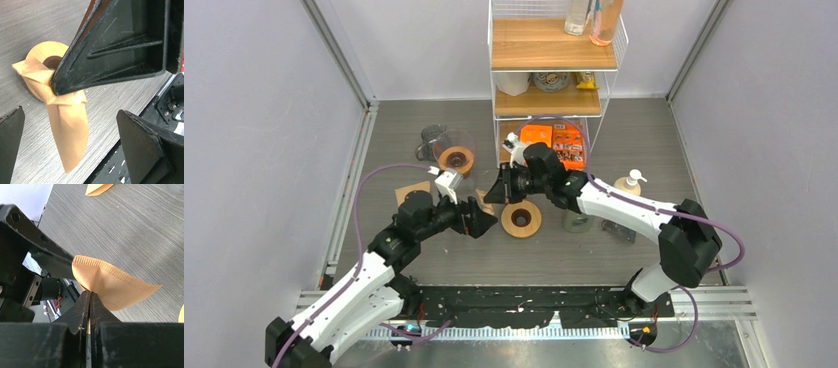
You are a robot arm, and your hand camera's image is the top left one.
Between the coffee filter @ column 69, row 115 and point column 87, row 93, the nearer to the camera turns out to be the coffee filter @ column 69, row 115.
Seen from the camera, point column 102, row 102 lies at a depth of 0.372 m.
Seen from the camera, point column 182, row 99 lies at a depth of 0.489 m.
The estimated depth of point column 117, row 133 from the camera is 0.376 m.
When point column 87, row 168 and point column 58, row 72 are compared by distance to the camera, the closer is point column 58, row 72.
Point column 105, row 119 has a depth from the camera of 0.366 m.
